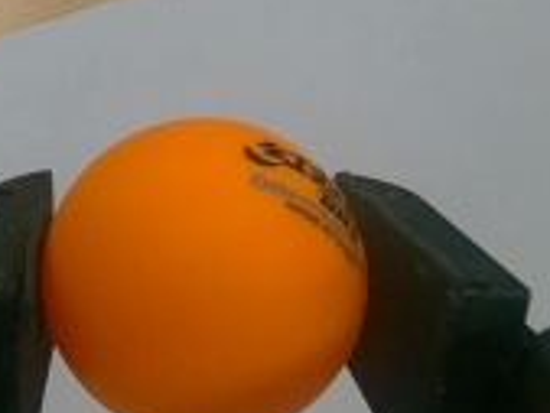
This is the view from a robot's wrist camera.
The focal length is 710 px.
The white tabletop @ (486, 60): less than 180 millimetres from camera?
Answer: no
how far past point (105, 125) is point (467, 157), depth-wise
[mm] Just the number.
Answer: 51
Say whether the ball @ (206, 278) is located less than 53 millimetres from the camera that shot this.
Answer: no
What's the camera depth reading for point (53, 411), in mm? Just the number.
Answer: 224
Is the gap between the camera and point (294, 118) smaller than 200 millimetres?
Answer: no
Please tell me the depth of point (245, 346) as seen from the camera. [mm] Just the number.
Answer: 80
is the camera less than 160 millimetres away from point (60, 69)
Answer: no
How much distance separates the camera from point (541, 265), in mm? Just the number.
Answer: 322
